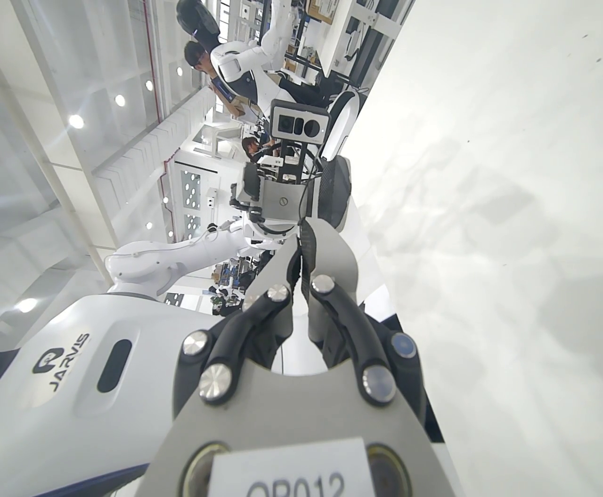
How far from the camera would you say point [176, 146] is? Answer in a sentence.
I'd estimate 444.3 centimeters.
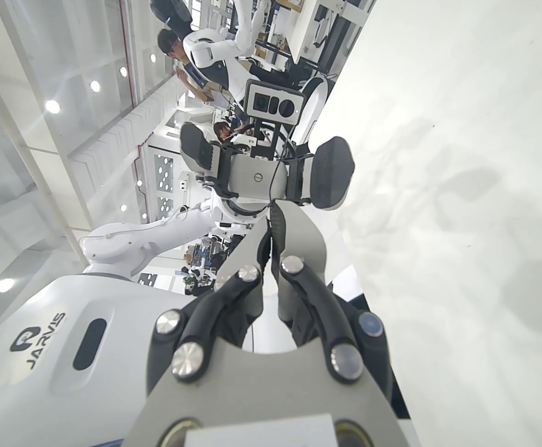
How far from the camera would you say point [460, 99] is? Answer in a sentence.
I'd estimate 18.6 centimeters.
